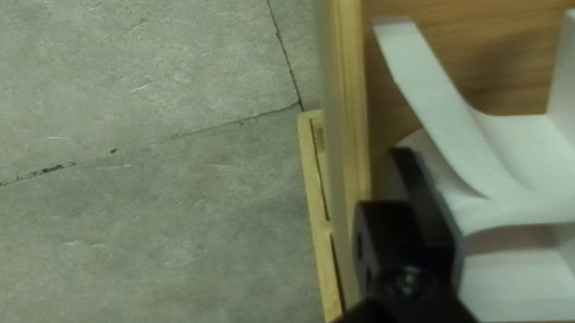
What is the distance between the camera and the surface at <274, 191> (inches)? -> 14.4 in
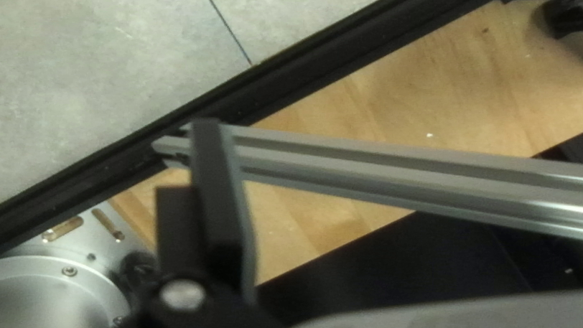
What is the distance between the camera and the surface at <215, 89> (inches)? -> 16.1 in
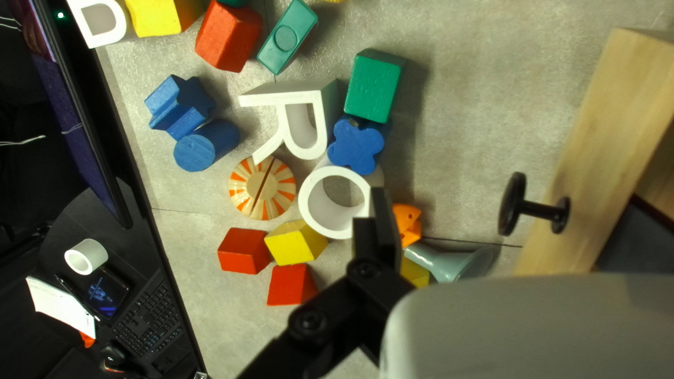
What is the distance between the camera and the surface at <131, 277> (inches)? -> 31.5 in
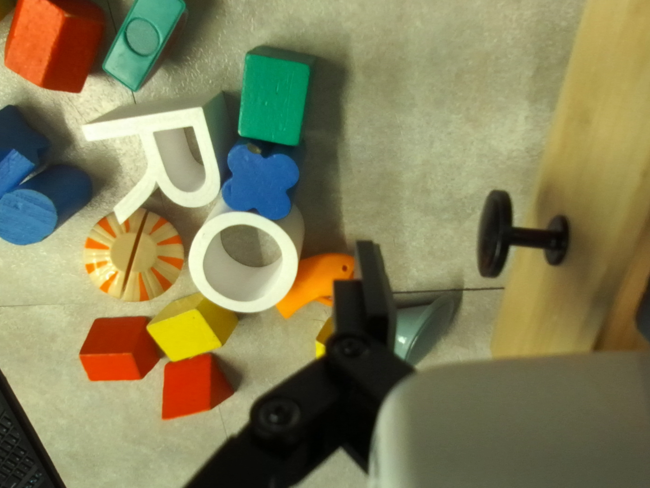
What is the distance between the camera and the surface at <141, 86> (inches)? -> 9.5 in
